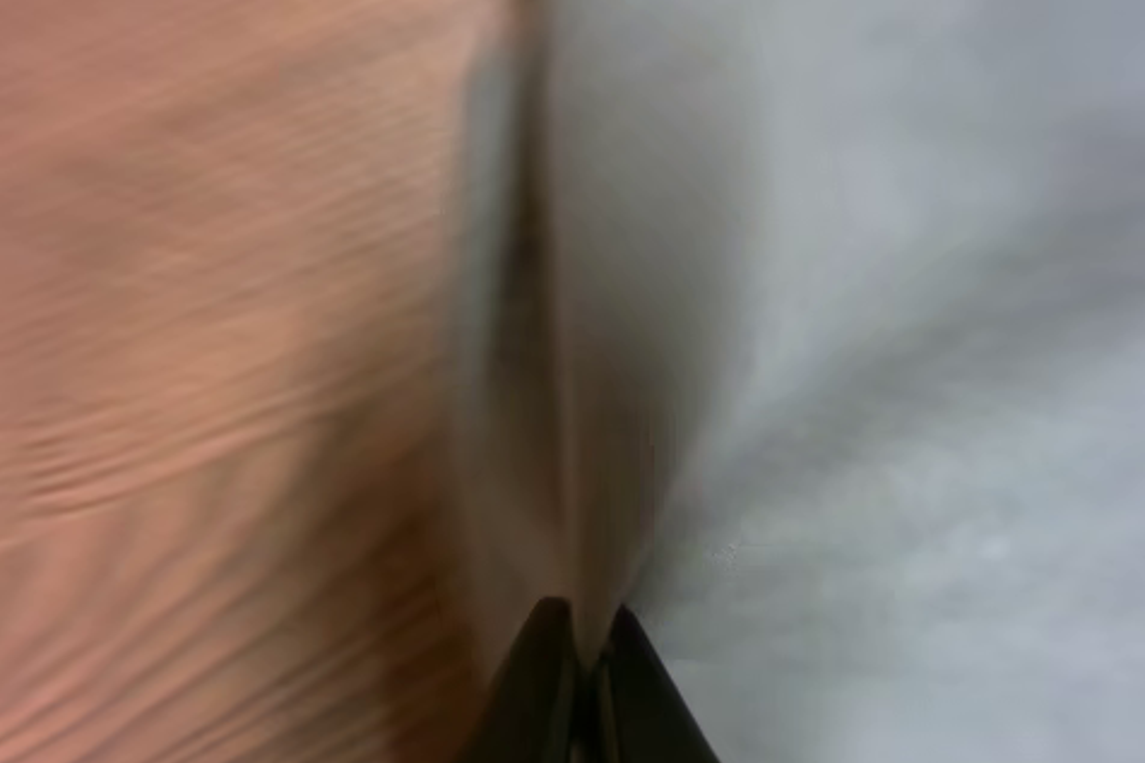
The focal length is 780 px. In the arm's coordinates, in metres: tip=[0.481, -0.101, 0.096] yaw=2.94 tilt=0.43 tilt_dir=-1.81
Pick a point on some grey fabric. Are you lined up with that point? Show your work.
Grey fabric: at (953, 172)
Going straight down, the gripper lands at: (579, 484)
Gap right in the picture: about 0.096 m
Gap up in the picture: about 0.081 m
Picture right, in the arm's axes = (cos(yaw), sin(yaw)) = (cos(2.94), sin(2.94)) = (-0.980, 0.200)
Picture up, in the arm's axes = (-sin(yaw), cos(yaw)) = (-0.200, -0.980)
Move = gap right * picture right + gap up * picture up = 0.096 * (-0.980, 0.200) + 0.081 * (-0.200, -0.980) = (-0.110, -0.060) m
New position = tip + move = (0.481, -0.101) + (-0.110, -0.060) = (0.371, -0.161) m
Length of the move = sqrt((-0.110)^2 + (-0.060)^2) = 0.125 m
Lined up (within 0.02 m)? 0.125 >= 0.02, so no
